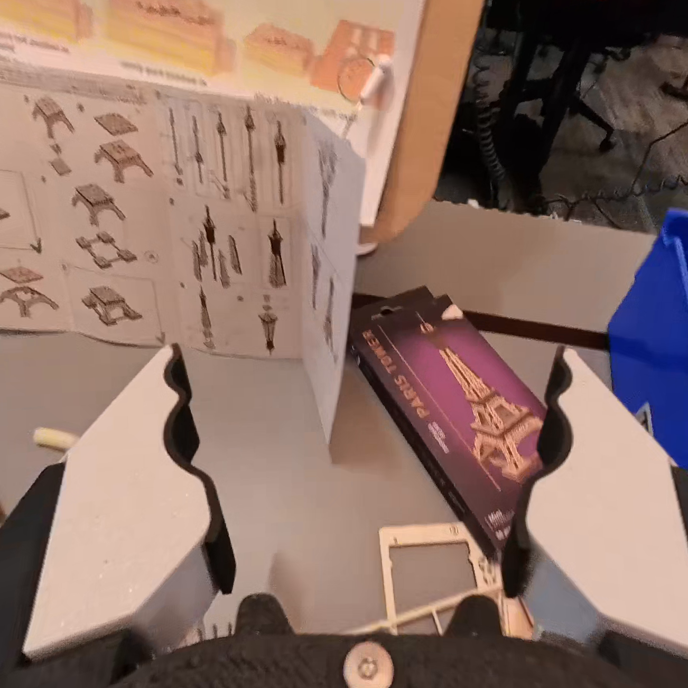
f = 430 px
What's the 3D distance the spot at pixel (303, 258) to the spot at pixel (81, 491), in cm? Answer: Around 21 cm
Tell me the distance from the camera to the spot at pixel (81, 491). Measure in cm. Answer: Around 8 cm
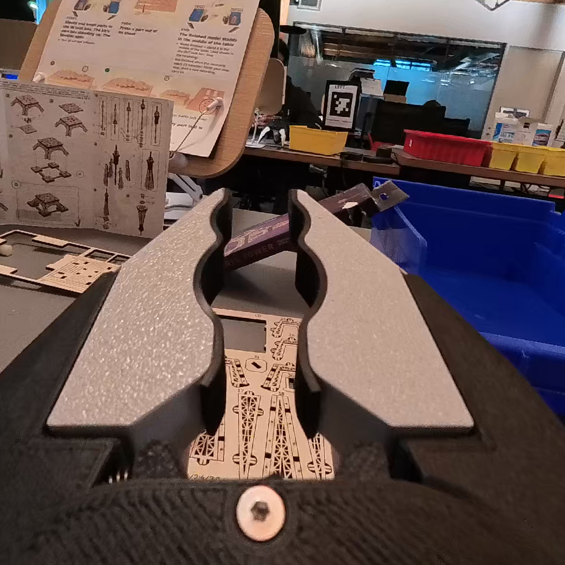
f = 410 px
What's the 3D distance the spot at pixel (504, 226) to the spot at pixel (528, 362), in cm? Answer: Around 29 cm
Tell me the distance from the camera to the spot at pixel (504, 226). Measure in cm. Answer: Around 49 cm
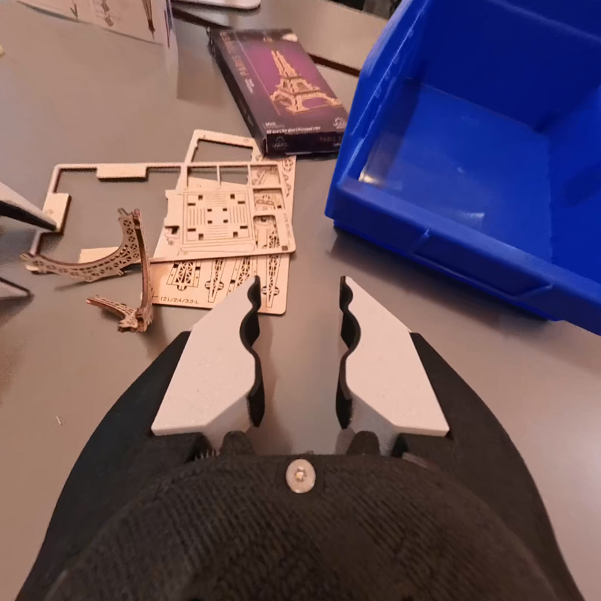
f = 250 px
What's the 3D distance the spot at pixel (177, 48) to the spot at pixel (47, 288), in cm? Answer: Around 29 cm
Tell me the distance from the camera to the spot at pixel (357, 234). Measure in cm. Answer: Around 19 cm
